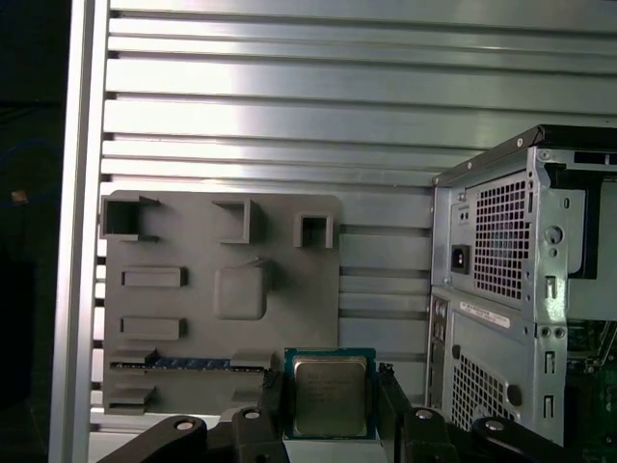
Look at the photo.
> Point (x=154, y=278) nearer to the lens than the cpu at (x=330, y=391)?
no
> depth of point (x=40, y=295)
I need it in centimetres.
119.7 centimetres
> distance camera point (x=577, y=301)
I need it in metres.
0.205 metres
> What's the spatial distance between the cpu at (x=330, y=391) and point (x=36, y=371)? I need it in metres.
1.407 metres
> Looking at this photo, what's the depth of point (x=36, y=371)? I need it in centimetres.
119.2 centimetres
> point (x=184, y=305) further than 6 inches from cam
yes
